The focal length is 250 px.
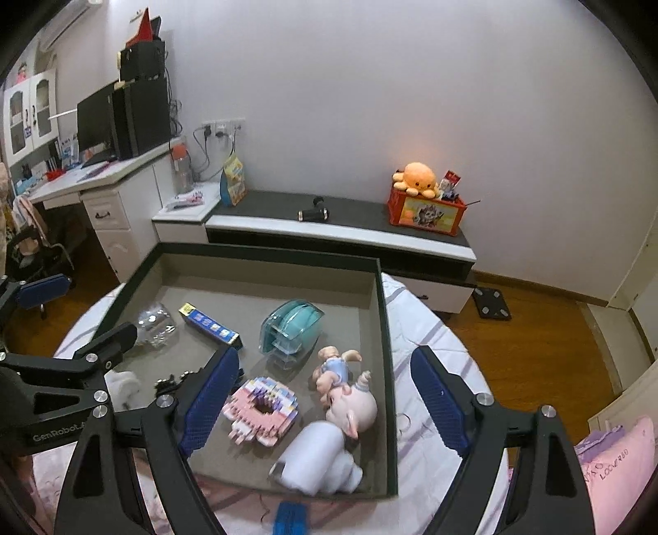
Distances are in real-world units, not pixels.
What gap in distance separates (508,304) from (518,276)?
10.95 inches

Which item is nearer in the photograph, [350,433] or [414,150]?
[350,433]

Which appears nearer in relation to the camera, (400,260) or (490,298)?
(400,260)

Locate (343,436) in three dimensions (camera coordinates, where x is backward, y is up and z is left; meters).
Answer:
(-0.150, -0.105, -0.014)

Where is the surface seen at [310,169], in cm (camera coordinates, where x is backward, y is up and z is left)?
(-113.9, 54.2, 6.2)

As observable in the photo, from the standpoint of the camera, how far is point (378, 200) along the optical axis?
3.974 ft

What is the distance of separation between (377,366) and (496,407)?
14.8 centimetres

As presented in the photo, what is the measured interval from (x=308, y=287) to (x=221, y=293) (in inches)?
4.16

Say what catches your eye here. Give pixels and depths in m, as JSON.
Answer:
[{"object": "dark-rimmed grey tray", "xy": [386, 370], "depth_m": 0.184}, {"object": "pink block model", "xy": [262, 407], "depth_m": 0.184}, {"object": "teal tape dispenser", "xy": [290, 329], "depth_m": 0.211}, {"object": "pig doll", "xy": [346, 392], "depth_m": 0.170}, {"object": "blue box", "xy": [209, 325], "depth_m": 0.230}, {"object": "white plush", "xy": [123, 387], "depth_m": 0.143}]

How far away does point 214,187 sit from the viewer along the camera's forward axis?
113.5 centimetres

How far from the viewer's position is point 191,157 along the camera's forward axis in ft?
3.592

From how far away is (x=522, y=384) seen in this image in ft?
2.946

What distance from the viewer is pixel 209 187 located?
1.138 m

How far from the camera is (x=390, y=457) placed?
132 mm

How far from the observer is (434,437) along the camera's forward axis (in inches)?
7.14

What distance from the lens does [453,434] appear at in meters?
0.066

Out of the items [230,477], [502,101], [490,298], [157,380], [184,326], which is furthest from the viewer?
[490,298]

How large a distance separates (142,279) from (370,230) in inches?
34.88
